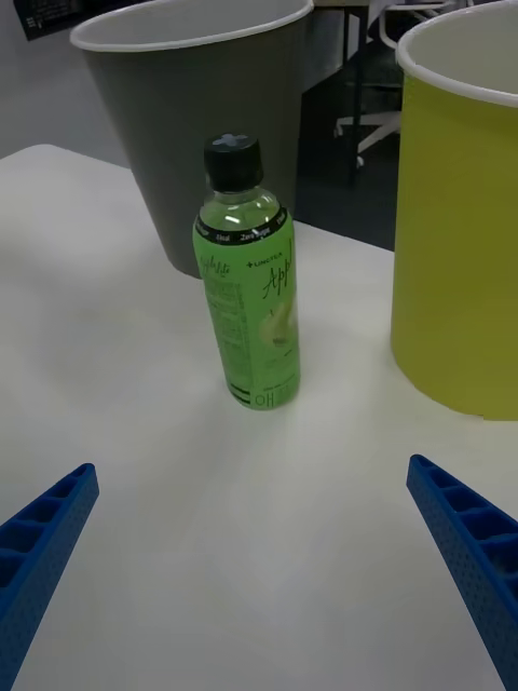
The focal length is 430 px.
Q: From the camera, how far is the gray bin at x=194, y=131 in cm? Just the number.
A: 35
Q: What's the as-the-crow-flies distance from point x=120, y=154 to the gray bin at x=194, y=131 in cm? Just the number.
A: 192
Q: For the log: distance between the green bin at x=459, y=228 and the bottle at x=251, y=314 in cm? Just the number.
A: 13
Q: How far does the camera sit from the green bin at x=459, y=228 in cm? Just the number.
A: 23
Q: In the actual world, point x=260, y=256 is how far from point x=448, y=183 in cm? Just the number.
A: 11
